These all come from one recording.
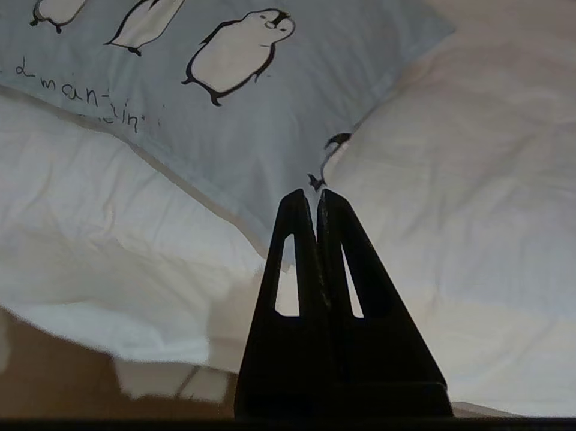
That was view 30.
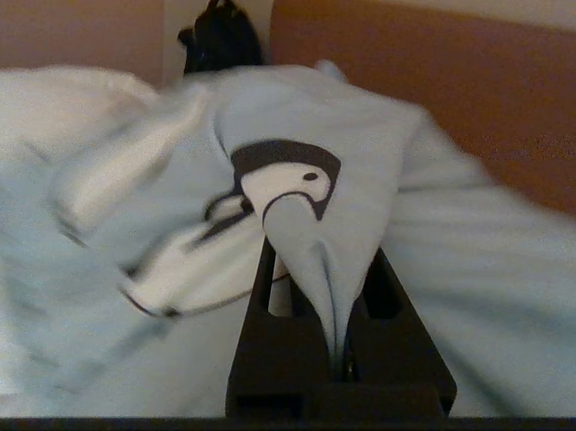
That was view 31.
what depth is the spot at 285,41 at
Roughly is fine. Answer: About 1256 mm
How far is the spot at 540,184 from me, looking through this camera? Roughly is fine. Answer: About 514 mm
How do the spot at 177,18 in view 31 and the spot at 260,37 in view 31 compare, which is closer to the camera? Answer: The spot at 260,37 in view 31
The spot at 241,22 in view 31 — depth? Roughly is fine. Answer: About 1535 mm
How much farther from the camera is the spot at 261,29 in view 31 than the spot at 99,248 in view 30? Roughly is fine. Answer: 1058 mm
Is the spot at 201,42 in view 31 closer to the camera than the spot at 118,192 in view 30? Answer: No
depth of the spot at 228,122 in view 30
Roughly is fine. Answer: About 329 mm
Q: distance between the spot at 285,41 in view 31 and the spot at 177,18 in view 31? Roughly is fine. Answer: About 775 mm
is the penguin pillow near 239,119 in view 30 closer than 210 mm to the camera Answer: No
